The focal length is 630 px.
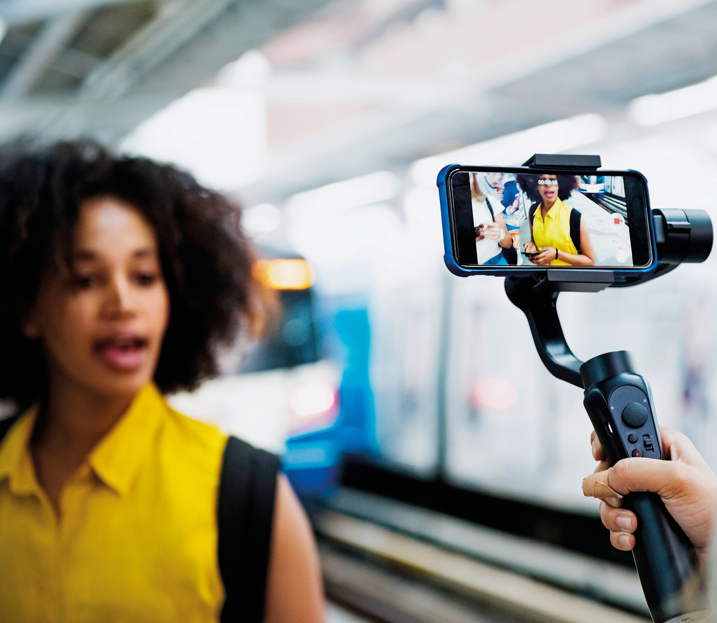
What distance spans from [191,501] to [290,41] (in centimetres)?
652

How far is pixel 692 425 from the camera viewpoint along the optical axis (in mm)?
3387

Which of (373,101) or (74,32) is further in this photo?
(373,101)

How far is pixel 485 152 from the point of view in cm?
582

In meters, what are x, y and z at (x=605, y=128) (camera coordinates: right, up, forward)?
(2.05, 1.52, 5.19)

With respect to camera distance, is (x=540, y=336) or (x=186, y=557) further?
(x=186, y=557)

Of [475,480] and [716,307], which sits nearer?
[716,307]

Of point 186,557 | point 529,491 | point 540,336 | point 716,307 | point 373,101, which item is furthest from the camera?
point 373,101

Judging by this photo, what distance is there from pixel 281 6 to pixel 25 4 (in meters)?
1.13

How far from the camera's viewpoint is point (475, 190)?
64 centimetres

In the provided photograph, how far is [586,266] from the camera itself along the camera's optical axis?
2.14 ft

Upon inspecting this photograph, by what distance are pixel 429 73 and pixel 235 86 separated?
317cm

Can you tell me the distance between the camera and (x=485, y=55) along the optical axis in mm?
6723

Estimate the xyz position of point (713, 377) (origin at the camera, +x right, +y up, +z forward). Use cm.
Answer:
(189, -35, 334)

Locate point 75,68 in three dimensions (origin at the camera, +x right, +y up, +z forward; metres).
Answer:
(-1.96, 1.68, 4.35)

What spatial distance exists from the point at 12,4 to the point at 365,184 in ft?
16.5

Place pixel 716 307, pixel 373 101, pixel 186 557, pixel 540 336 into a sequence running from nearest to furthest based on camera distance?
pixel 540 336
pixel 186 557
pixel 716 307
pixel 373 101

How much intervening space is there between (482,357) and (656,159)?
6.00 feet

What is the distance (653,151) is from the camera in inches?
183

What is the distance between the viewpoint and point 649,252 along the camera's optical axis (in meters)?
0.67

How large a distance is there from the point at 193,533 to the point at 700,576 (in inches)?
30.8

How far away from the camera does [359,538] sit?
4484mm

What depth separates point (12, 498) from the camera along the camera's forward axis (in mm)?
1109
